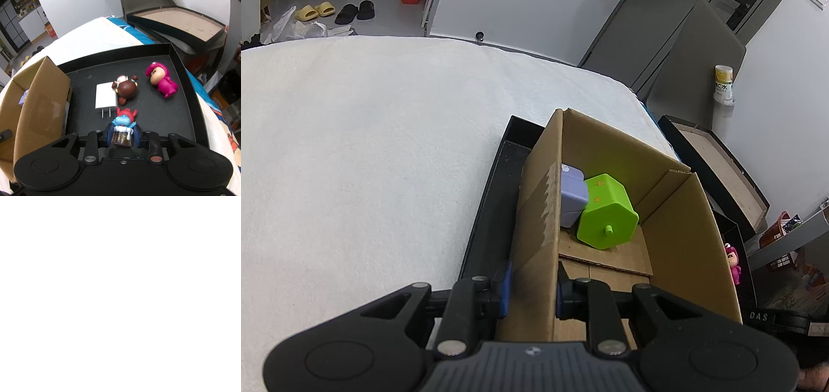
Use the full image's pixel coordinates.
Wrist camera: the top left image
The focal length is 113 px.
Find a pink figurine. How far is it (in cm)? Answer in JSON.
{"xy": [162, 83], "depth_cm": 16.9}
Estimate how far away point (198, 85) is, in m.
0.189
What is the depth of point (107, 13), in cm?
110.0
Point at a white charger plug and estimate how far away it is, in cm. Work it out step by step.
Location: (105, 98)
Endpoints: (95, 100), (117, 99)
Apparent size = sqrt((117 - 95)^2 + (100 - 99)^2) = 22 px
Real size: about 3.7 cm
Depth = focal length * real size / apparent size = 113 * 3.7 / 22 = 19.0 cm
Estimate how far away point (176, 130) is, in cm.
15.5
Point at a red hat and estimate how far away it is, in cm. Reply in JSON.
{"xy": [127, 113], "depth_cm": 14.3}
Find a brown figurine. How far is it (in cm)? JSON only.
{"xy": [126, 90], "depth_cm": 17.3}
